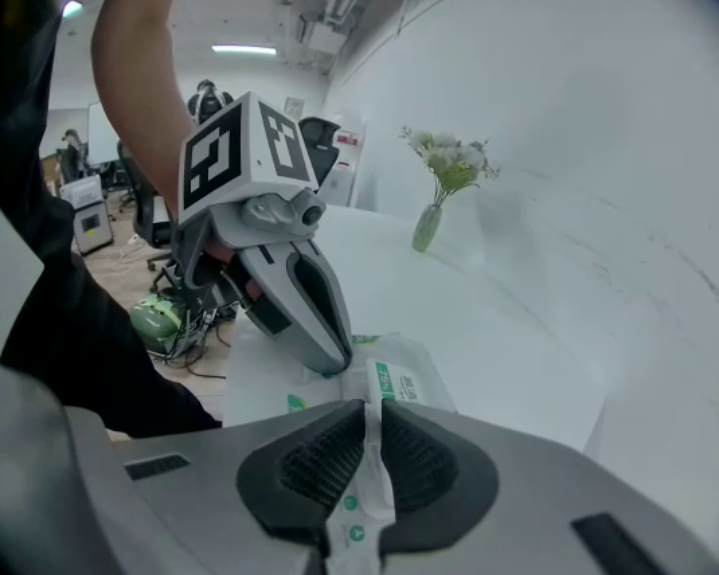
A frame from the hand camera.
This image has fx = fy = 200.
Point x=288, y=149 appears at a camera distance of 13.4 cm.
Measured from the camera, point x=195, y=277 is 12.5 cm away.
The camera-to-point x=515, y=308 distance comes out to 43.4 cm.
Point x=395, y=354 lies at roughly 17.5 cm from the camera.
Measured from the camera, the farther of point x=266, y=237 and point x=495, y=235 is point x=495, y=235.
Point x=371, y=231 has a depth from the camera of 64.5 cm.
